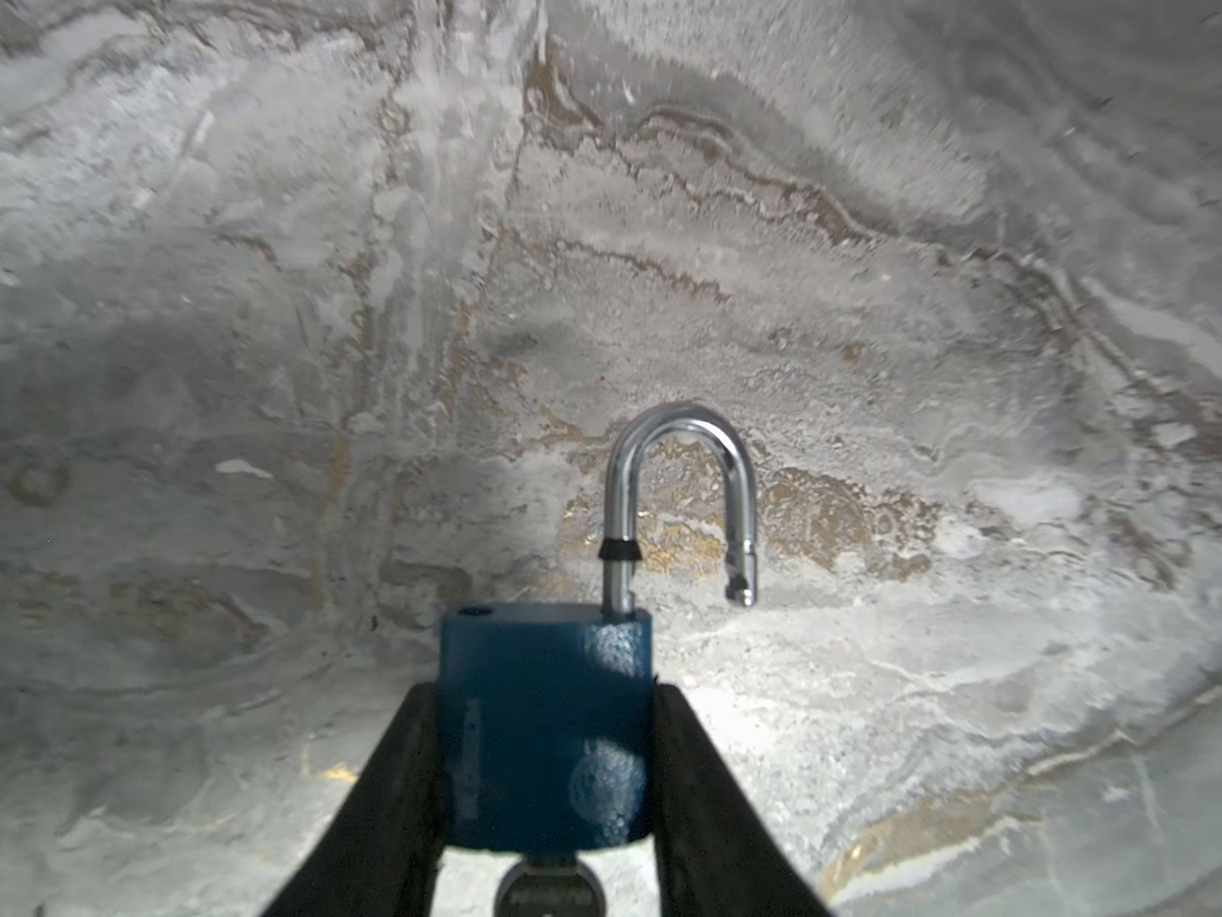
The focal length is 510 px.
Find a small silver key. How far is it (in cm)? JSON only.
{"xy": [543, 886], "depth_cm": 8.2}
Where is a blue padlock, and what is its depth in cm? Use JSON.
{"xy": [543, 670], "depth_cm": 8.4}
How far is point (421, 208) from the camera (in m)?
0.156
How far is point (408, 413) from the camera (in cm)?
14.9
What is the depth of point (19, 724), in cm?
12.9
